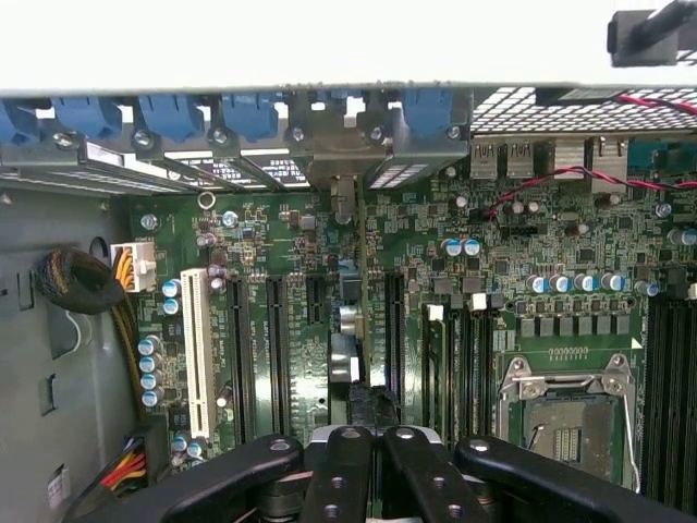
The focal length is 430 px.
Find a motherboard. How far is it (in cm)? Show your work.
Position in the image: (485, 300)
Edge pixels: (137, 296), (650, 319)
Apparent span = √((650 − 137)² + (319 − 296)²) = 514 px
True span ≈ 27.5 cm
Distance from the camera = focal length × true span ÷ apparent span = 430 × 27.5 ÷ 514 = 23.0 cm
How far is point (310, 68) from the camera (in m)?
0.071
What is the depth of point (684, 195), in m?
0.227
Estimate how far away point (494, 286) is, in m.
0.228
